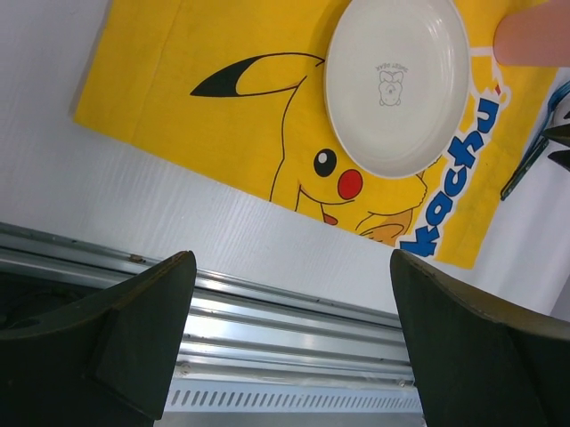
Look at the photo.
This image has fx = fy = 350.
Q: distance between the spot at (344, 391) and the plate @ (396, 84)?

I'd say 40.3 cm.

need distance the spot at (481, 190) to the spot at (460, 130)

I'd say 11.2 cm.

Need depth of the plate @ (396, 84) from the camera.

37.9 cm or so.

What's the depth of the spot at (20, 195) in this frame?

It's about 25.5 cm away.

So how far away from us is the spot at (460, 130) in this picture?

That's 44.4 cm.

